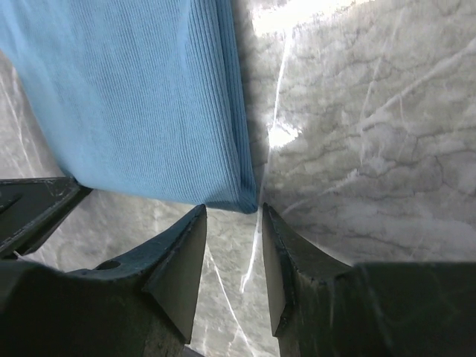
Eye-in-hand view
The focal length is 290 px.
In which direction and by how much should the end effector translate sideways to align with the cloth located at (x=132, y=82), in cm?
left 5.1 cm
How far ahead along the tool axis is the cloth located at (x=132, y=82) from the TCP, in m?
0.048 m
